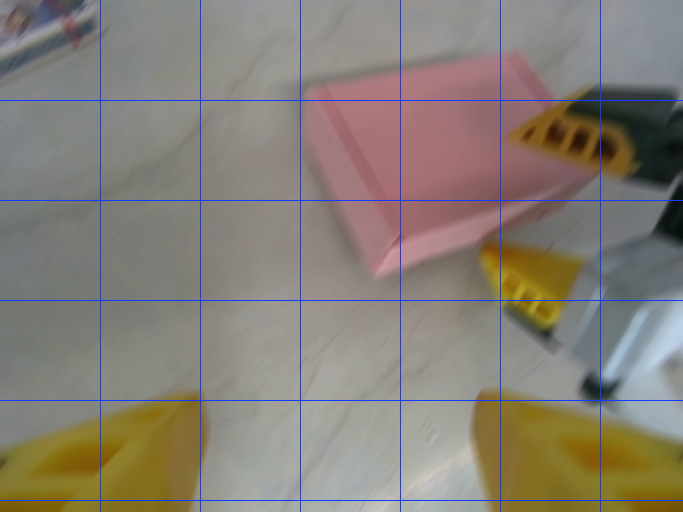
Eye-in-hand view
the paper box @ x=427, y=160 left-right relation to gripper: right
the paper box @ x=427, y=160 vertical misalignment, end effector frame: 2.0cm up
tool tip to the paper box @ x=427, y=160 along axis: 15.7cm
